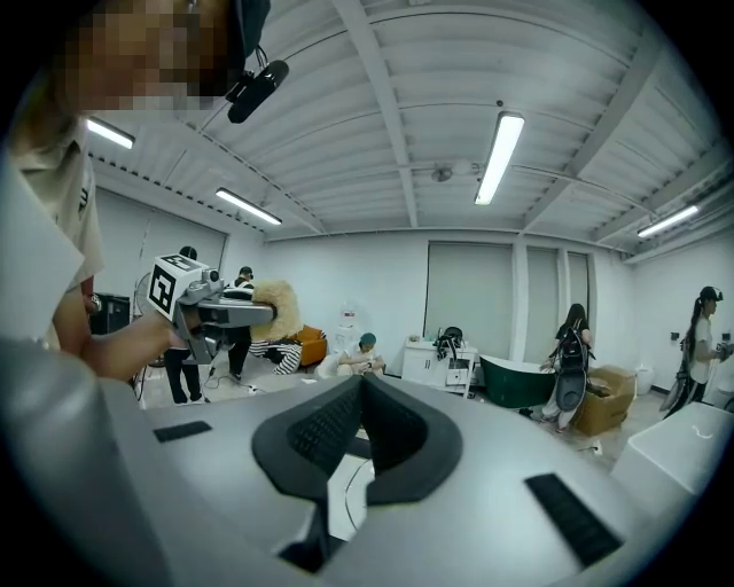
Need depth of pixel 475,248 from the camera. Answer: about 2.84 metres
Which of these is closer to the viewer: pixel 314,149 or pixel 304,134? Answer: pixel 304,134
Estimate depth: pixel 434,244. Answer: about 3.08 metres
